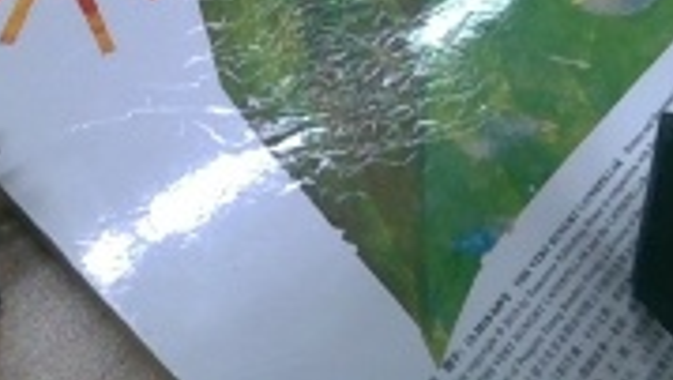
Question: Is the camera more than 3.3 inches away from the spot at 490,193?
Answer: yep

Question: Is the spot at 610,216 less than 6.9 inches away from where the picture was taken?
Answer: yep

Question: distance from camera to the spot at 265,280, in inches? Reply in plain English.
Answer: It's roughly 3.8 inches from the lens.

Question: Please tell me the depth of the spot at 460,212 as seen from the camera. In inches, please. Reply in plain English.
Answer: I'd say 4.2 inches.

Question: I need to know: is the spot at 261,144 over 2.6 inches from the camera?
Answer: yep

